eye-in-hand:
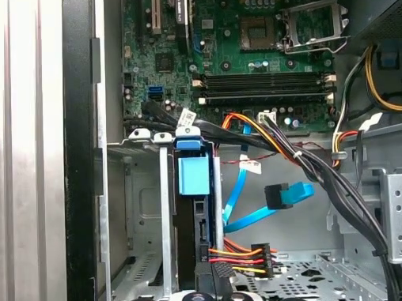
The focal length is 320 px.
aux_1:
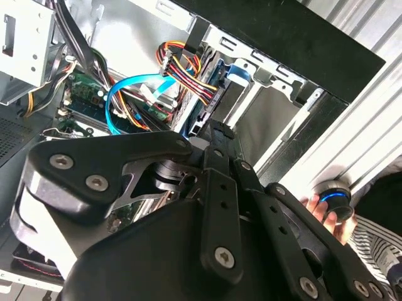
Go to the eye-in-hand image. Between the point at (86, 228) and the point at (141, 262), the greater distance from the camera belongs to the point at (141, 262).
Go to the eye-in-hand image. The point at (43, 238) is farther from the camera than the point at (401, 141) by twelve centimetres.
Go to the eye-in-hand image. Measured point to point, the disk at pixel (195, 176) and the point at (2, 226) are twenty-nine centimetres apart.
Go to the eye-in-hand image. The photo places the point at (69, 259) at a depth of twenty centimetres.
